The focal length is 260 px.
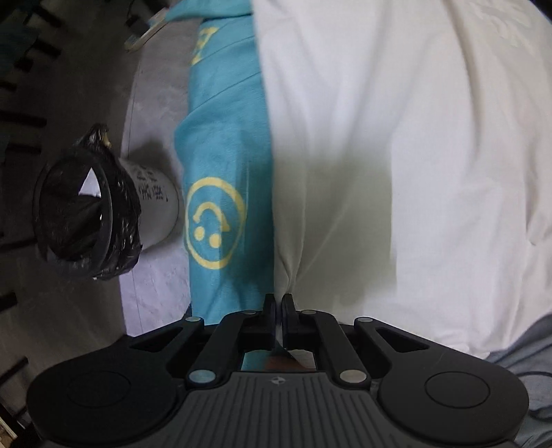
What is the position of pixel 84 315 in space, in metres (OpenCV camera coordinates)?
(-0.592, 0.228, 0.593)

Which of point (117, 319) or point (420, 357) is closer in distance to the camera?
point (420, 357)

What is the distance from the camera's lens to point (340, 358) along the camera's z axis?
0.07 meters

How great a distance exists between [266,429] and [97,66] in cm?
104.1

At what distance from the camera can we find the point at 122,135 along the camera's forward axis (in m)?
0.62

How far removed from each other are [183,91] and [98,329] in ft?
2.43

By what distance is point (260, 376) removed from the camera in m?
0.06

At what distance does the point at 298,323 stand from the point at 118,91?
0.86 m

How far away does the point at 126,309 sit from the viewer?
590 millimetres

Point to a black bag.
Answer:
(86, 214)

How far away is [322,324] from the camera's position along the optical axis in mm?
95

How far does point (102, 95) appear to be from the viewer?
0.59 m

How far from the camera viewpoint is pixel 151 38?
55.4 centimetres

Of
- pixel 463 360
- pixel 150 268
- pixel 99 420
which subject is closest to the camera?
pixel 99 420

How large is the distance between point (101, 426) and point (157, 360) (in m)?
0.03

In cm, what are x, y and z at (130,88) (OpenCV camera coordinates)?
(-45.6, -46.6, 58.8)

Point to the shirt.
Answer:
(397,155)

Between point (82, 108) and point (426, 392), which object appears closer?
point (426, 392)

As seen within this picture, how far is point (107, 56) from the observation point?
558 millimetres
